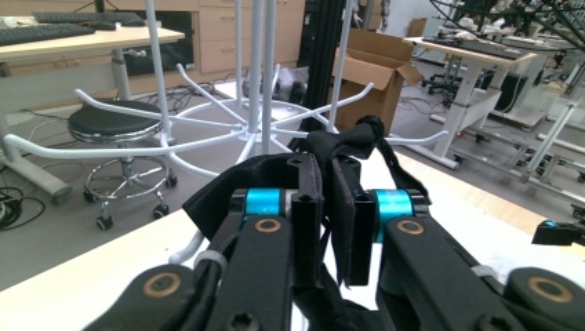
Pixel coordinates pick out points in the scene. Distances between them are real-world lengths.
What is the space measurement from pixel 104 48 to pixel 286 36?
2.48m

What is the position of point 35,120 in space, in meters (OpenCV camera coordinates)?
(-1.600, -0.279, 1.846)

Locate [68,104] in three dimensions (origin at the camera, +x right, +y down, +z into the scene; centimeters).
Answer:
(-155.3, -42.6, 205.7)

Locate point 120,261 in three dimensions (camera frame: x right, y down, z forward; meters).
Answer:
(-0.200, 0.111, 0.345)

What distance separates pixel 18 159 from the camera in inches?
53.93

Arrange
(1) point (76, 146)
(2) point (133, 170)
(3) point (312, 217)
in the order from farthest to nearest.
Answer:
(1) point (76, 146) → (2) point (133, 170) → (3) point (312, 217)

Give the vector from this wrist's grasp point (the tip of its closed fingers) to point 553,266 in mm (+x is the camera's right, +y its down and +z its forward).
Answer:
(336, 127, 280)

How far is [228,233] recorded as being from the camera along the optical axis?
7.3 cm

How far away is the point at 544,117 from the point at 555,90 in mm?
330

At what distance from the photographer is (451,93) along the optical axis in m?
3.63

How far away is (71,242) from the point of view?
1113 mm

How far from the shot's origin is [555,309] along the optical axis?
4.9cm

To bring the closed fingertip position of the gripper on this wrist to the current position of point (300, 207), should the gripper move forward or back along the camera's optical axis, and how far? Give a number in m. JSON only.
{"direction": "back", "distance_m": 0.036}

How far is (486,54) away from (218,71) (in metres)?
2.17

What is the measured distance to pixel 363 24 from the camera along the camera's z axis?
3359 millimetres

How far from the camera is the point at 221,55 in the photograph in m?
2.81

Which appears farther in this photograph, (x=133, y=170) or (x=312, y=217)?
(x=133, y=170)

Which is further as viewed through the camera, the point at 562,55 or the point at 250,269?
the point at 562,55

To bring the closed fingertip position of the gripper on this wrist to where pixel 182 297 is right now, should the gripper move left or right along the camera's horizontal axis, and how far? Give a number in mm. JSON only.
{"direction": "left", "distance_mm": 28}

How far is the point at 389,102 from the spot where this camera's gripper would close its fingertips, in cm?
204.9

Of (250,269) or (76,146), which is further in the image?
(76,146)

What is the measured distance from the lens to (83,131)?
1.00 m

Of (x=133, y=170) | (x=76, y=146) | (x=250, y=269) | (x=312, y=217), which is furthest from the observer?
(x=76, y=146)

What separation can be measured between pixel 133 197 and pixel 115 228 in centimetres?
13.4

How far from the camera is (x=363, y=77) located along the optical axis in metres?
1.95

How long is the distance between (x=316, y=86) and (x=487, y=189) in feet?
3.94

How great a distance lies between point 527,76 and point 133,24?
129.01 inches
